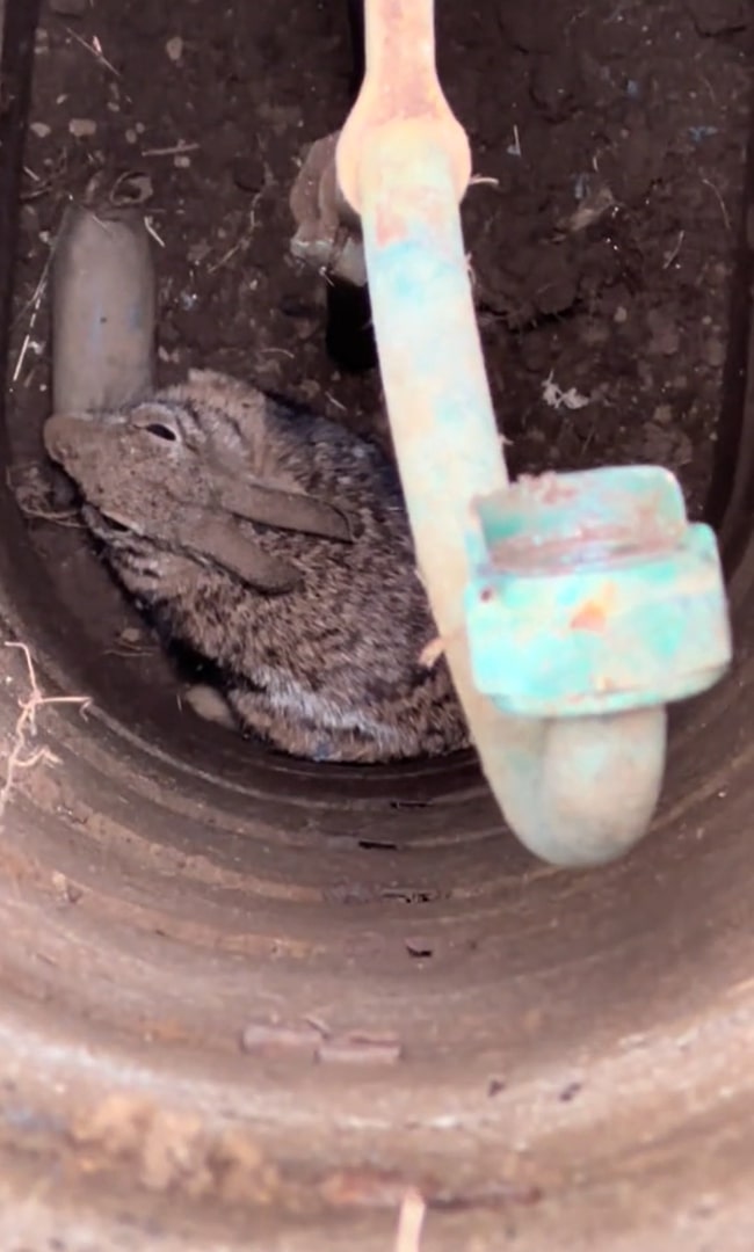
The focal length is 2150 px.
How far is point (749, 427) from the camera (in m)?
0.86
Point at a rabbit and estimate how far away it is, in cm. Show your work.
Position in the image: (269, 565)
Edge pixels: (130, 407), (442, 752)
Size in the image = √((442 − 130)² + (752 − 407)²) = 465 px
True size ≈ 18.5 cm
Distance from the camera = focal length × true size / size in the image = 2150 × 18.5 / 465 = 85.5 cm
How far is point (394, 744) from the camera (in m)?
0.85
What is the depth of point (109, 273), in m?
0.88
